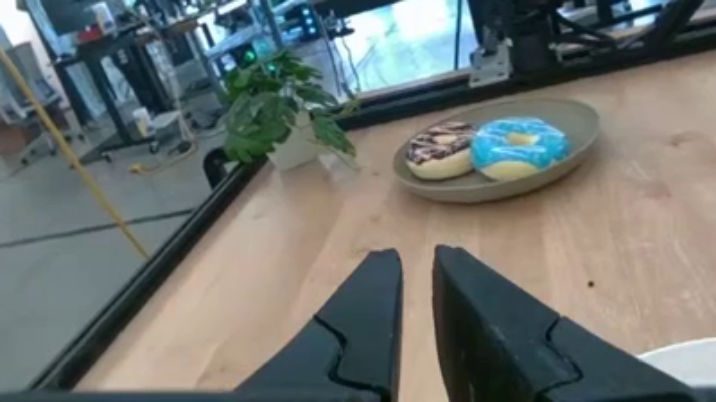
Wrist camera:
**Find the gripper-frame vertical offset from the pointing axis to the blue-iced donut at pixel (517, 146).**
103 mm down.

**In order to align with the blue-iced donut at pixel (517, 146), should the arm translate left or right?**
Right.

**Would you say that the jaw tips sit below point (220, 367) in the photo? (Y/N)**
N.

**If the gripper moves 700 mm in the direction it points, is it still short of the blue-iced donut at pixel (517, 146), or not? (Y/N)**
N.

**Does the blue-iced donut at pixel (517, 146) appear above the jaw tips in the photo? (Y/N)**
Y.

